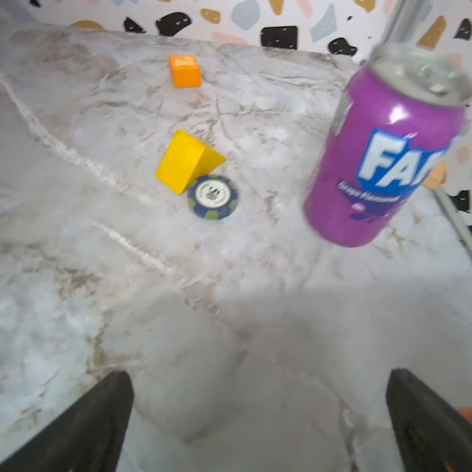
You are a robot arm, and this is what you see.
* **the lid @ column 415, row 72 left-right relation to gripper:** Right
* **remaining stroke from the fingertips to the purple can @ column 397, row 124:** 7.3 centimetres
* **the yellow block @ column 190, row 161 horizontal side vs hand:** Left
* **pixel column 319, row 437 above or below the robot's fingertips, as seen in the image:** Below
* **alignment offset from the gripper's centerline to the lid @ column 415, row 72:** 7.5 centimetres right, then 9.3 centimetres up
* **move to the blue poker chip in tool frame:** 4.1 centimetres left, then 1.5 centimetres up, then 14.2 centimetres forward
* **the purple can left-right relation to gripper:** Right
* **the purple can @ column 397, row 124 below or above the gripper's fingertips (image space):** Above
